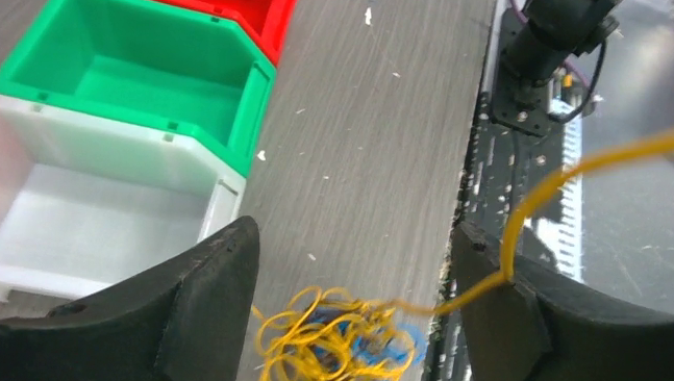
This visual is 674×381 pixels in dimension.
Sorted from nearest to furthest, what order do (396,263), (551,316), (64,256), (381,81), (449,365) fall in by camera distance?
(551,316) → (64,256) → (449,365) → (396,263) → (381,81)

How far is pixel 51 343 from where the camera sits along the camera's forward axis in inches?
2.05

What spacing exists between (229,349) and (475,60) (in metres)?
0.504

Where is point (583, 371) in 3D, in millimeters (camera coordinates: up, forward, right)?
(-25, 60, 34)

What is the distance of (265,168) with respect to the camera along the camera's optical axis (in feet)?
1.364

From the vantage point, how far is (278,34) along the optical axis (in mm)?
441

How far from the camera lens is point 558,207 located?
46.1 cm

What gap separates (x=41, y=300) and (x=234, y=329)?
11.18 inches

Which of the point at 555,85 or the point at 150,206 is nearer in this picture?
the point at 150,206

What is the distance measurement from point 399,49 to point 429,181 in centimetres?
17.4

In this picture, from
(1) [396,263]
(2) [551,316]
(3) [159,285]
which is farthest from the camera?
(1) [396,263]

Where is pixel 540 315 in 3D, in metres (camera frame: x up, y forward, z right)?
(-0.021, 0.075, 0.034)

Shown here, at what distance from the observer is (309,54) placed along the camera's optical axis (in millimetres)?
486

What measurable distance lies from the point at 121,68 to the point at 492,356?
17.03 inches

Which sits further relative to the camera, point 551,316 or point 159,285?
point 159,285

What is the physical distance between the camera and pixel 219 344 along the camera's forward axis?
110mm

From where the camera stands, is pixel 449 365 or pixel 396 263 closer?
pixel 449 365

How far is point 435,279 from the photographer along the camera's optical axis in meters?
0.402

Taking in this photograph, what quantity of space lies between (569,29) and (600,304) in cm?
43.5

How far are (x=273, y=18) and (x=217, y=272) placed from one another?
15.36 inches

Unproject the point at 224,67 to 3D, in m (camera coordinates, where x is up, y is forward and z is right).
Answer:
(0.115, 0.420, -0.104)

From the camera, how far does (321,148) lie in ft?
1.437

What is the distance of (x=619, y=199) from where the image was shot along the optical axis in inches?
19.03
